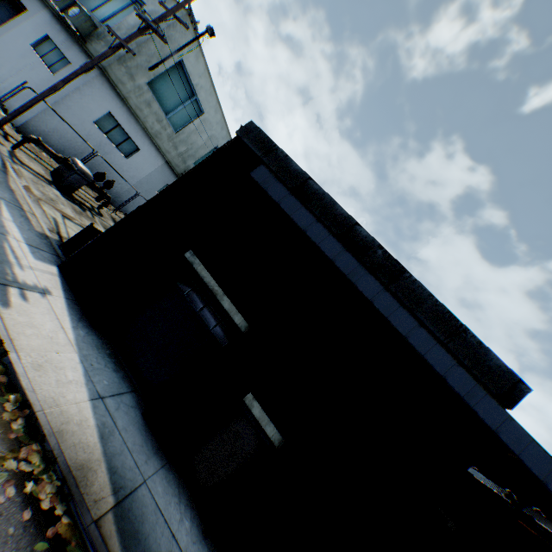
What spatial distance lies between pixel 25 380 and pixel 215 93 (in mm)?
18784

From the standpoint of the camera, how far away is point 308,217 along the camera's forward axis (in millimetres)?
6012

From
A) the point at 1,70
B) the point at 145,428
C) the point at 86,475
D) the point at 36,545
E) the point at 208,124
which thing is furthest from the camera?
the point at 208,124

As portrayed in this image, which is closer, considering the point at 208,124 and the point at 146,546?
the point at 146,546

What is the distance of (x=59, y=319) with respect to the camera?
640 cm

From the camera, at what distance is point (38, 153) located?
13.4m

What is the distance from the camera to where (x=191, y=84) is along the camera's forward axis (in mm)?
16469

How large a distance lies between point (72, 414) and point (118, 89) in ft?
51.6

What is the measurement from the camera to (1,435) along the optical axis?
13.0ft

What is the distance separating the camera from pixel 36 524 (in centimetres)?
361

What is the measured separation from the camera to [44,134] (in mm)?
13641

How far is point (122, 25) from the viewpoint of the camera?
542 inches

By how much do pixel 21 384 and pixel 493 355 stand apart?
9.16 metres

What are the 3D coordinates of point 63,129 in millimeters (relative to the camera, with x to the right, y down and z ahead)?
(-10796, -7424, 14016)

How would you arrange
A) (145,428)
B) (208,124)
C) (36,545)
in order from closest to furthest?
(36,545) < (145,428) < (208,124)

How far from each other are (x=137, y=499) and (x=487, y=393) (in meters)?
6.41

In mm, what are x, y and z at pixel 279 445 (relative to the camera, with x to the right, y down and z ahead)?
(85, 3730, 6074)

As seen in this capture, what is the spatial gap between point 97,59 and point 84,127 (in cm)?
463

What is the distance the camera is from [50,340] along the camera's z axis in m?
5.73

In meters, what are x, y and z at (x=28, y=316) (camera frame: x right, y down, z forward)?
(-5.09, 0.83, 5.68)

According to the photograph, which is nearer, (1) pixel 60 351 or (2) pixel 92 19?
(1) pixel 60 351

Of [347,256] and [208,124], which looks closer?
[347,256]

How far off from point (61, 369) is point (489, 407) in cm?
792
